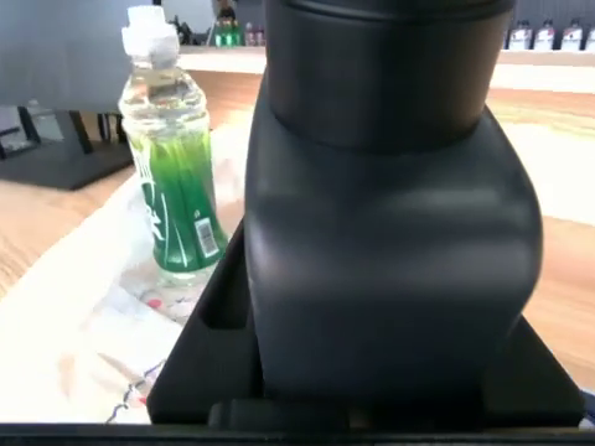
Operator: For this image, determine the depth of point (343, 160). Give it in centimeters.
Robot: 5.5 centimeters.
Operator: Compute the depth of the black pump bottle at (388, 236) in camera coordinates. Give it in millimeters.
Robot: 51 millimeters.
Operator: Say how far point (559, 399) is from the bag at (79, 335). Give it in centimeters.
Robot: Roughly 32.5 centimeters.
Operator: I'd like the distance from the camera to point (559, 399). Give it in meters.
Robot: Roughly 0.067 meters from the viewpoint.
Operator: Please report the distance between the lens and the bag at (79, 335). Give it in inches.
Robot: Roughly 12.3 inches from the viewpoint.
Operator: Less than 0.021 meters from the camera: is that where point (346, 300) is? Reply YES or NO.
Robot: NO
